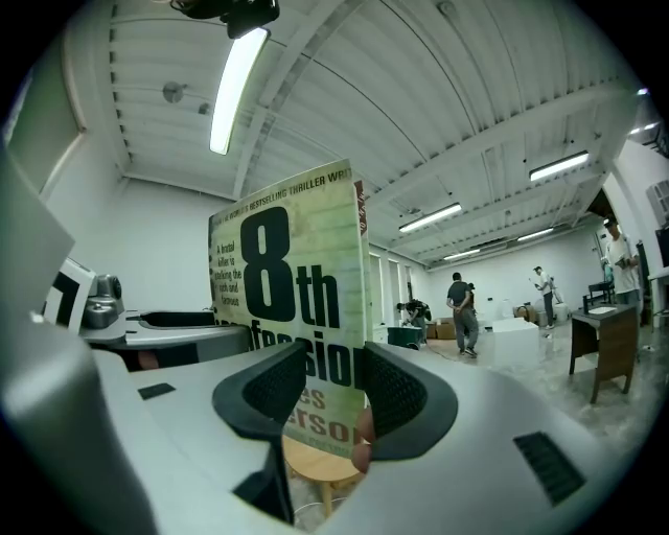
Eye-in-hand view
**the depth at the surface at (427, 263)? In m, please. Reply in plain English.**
5.23 meters, roughly.

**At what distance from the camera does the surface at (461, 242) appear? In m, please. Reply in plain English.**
Approximately 3.98 meters.

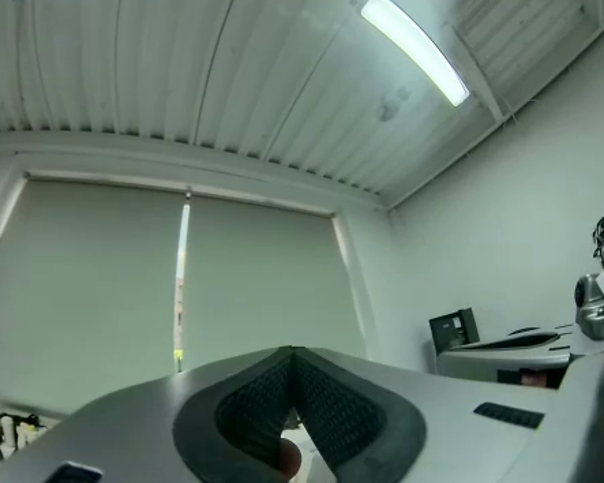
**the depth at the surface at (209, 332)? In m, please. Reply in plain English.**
1.31 meters, roughly.

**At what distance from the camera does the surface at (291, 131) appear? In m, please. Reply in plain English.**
Approximately 1.75 meters.

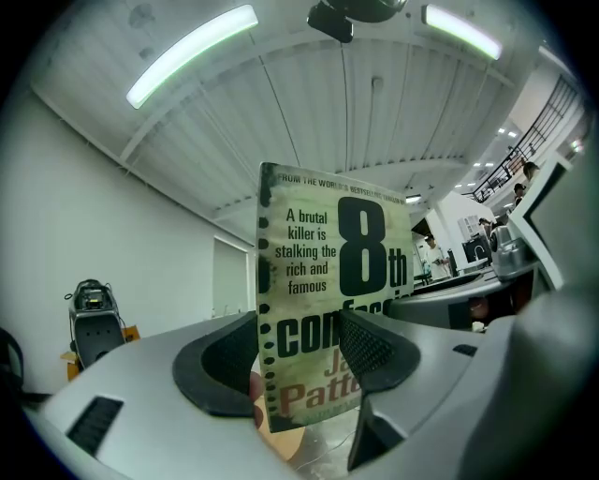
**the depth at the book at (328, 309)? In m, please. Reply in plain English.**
0.10 meters, roughly.

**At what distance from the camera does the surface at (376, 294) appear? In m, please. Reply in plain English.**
Approximately 0.11 meters.

